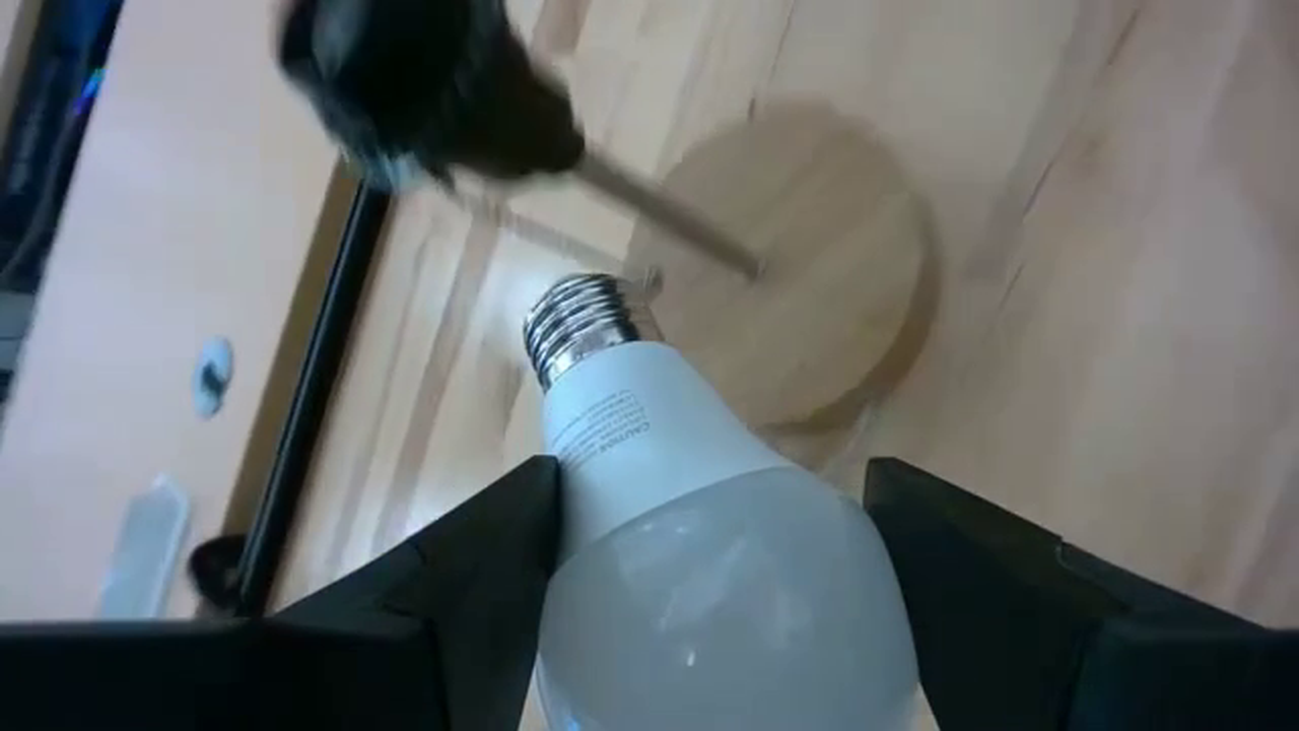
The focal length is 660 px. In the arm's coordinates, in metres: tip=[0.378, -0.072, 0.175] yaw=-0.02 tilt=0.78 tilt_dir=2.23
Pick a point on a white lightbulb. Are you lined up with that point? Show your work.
White lightbulb: pixel (701, 579)
Going straight down, the gripper lands at: (716, 485)
Offset right in the picture: about 0.007 m (as if seen from straight overhead; perspective puts the point's pixel left of the landing spot)
Offset up in the picture: about -0.014 m
Picture right, in the arm's axes = (cos(yaw), sin(yaw)) = (cos(-0.02), sin(-0.02)) = (1.000, -0.020)
Picture up, in the arm's axes = (-sin(yaw), cos(yaw)) = (0.020, 1.000)
Move = offset right * picture right + offset up * picture up = 0.007 * (1.000, -0.020) + (-0.014) * (0.020, 1.000) = (0.007, -0.014) m
Goal = tip + move = (0.378, -0.072) + (0.007, -0.014) = (0.385, -0.086) m
Length of the move = sqrt(0.007^2 + (-0.014)^2) = 0.016 m
Lined up (within 0.02 m)? 0.016 < 0.02, so yes
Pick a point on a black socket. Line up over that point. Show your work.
Black socket: pixel (417, 92)
Going straight down, the gripper lands at: (716, 485)
Offset right in the picture: about -0.050 m
Offset up in the picture: about 0.076 m
Picture right, in the arm's axes = (cos(yaw), sin(yaw)) = (cos(-0.02), sin(-0.02)) = (1.000, -0.020)
Picture up, in the arm's axes = (-sin(yaw), cos(yaw)) = (0.020, 1.000)
Move = offset right * picture right + offset up * picture up = -0.050 * (1.000, -0.020) + 0.076 * (0.020, 1.000) = (-0.048, 0.077) m
Goal = tip + move = (0.378, -0.072) + (-0.048, 0.077) = (0.330, 0.005) m
Length of the move = sqrt((-0.048)^2 + 0.077^2) = 0.091 m
Lined up before moving (within 0.02 m)? 0.091 >= 0.02, so no
